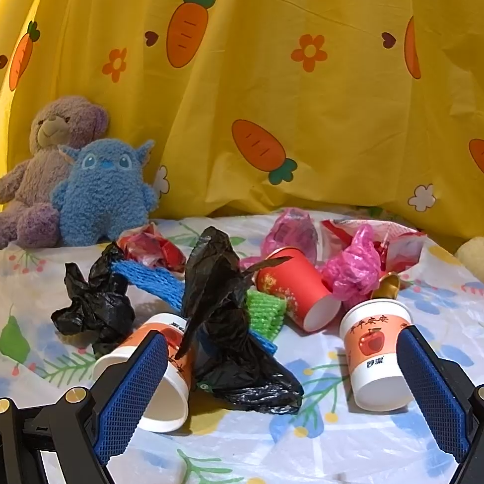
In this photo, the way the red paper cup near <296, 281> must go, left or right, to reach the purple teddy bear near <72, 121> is left.
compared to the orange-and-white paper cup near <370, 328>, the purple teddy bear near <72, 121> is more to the left in this shot.
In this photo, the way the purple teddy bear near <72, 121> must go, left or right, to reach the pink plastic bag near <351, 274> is right.
